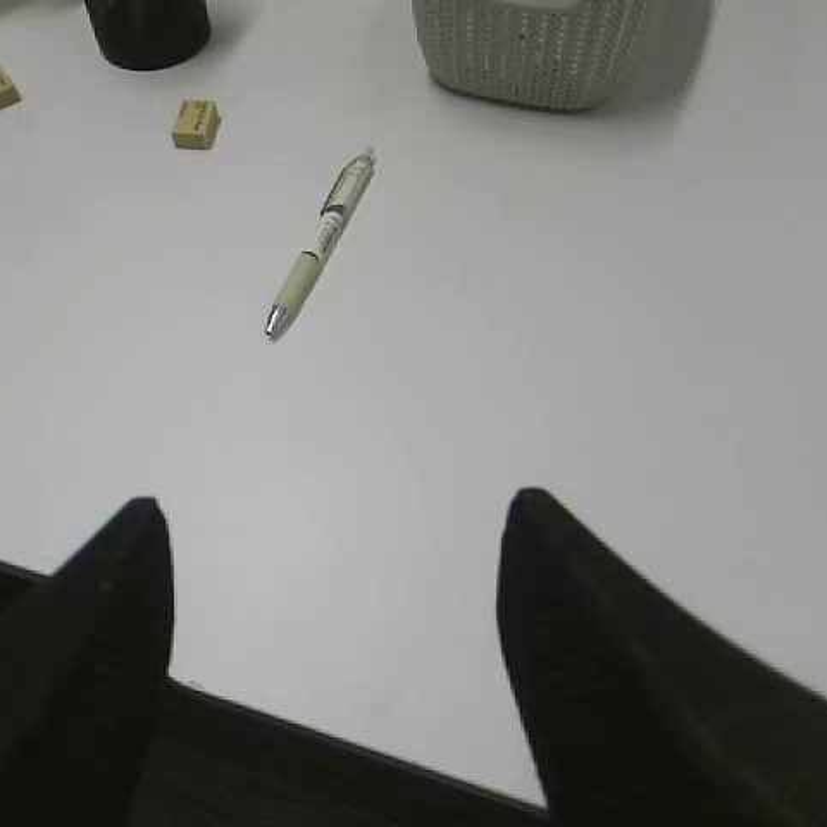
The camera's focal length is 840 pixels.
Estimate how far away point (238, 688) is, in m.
0.32
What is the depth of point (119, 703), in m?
0.10
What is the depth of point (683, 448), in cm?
36.8
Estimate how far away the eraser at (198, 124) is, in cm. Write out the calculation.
Actual size: about 2.6 cm
Opposite edges: (176, 124), (219, 124)
Size in the image = 219 - 176 = 43 px
Depth = focal length * actual size / size in the image = 840 * 2.6 / 43 = 50.8 cm
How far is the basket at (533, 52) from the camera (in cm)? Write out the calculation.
Actual size: about 11.9 cm
Opposite edges: (424, 55), (636, 55)
Size in the image = 636 - 424 = 212 px
Depth = focal length * actual size / size in the image = 840 * 11.9 / 212 = 47.2 cm
